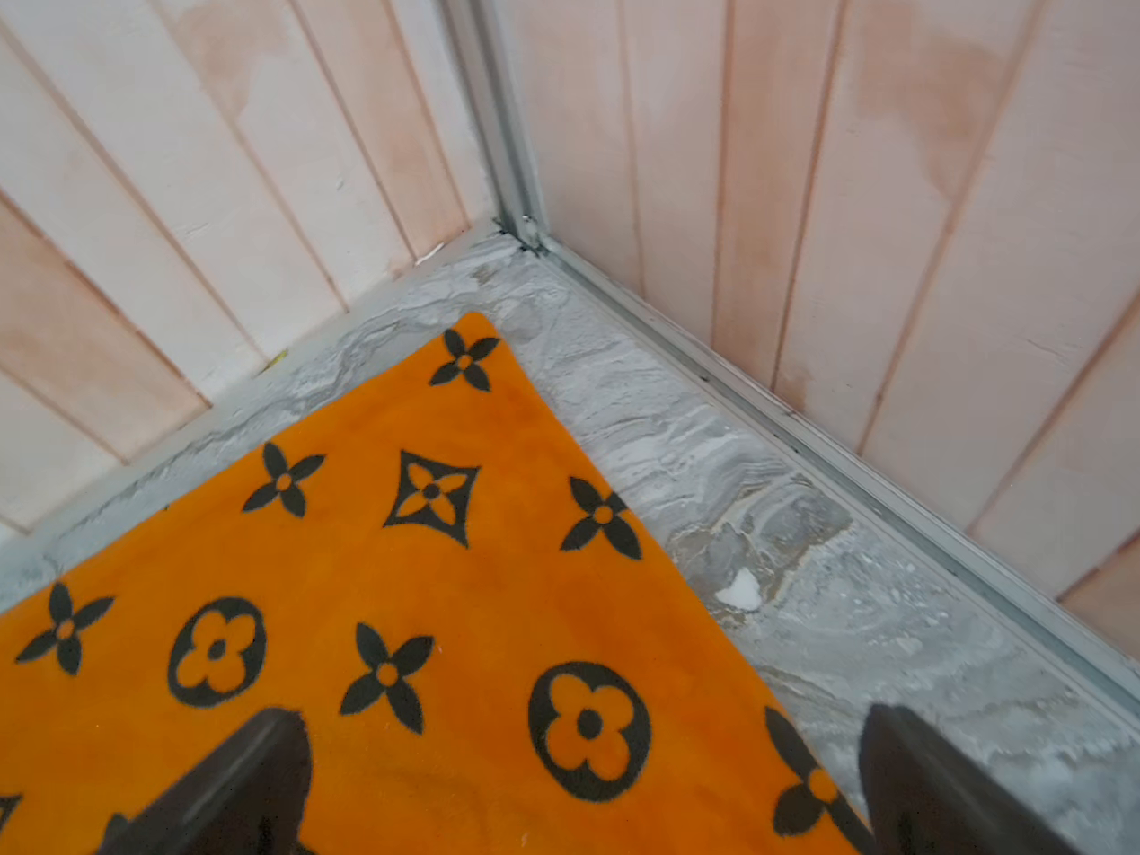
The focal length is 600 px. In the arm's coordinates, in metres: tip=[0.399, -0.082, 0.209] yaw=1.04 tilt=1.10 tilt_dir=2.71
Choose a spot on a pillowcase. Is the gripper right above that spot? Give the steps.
Pillowcase: at (413, 610)
Where the gripper would land: (691, 822)
Offset right in the picture ~ -0.136 m
Offset up in the picture ~ 0.086 m
Picture right, in the arm's axes = (cos(yaw), sin(yaw)) = (cos(1.04), sin(1.04)) = (0.506, 0.862)
Picture up, in the arm's axes = (-sin(yaw), cos(yaw)) = (-0.862, 0.506)
Move = offset right * picture right + offset up * picture up = -0.136 * (0.506, 0.862) + 0.086 * (-0.862, 0.506) = (-0.143, -0.074) m
New position = tip + move = (0.399, -0.082) + (-0.143, -0.074) = (0.256, -0.156) m
Length of the move = sqrt((-0.143)**2 + (-0.074)**2) = 0.161 m
Lined up (within 0.02 m)? 0.161 >= 0.02, so no
